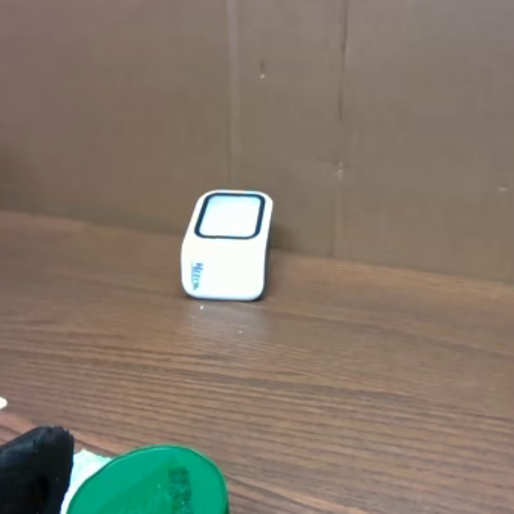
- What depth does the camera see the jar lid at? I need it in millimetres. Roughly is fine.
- 208mm
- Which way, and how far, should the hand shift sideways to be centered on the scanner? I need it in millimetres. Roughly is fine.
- 88mm left
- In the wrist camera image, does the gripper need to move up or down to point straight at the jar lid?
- Down
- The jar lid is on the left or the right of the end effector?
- Left
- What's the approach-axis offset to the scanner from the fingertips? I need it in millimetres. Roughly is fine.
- 417mm
